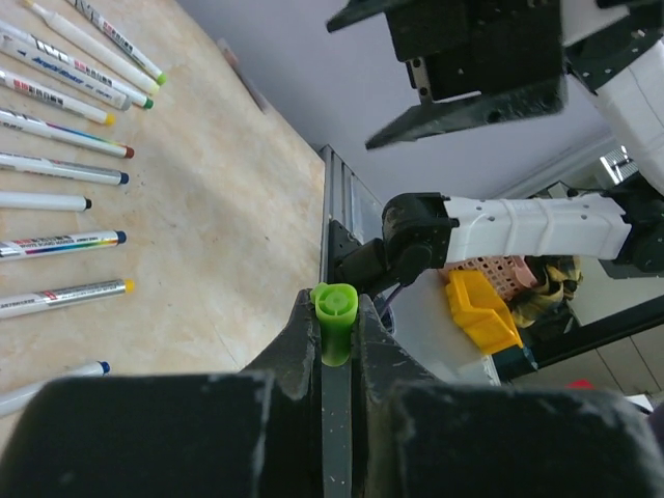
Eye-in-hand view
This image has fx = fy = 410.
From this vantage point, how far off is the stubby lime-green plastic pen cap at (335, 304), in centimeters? 11.8 centimeters.
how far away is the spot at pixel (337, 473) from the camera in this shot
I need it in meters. 0.337 meters.
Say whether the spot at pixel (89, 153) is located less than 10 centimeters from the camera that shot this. No.
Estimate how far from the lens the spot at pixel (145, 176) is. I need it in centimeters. 33.0 centimeters.
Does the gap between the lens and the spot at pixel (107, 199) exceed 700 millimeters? No.
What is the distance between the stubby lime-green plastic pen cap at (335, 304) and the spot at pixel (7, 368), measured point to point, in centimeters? 18.0 centimeters.
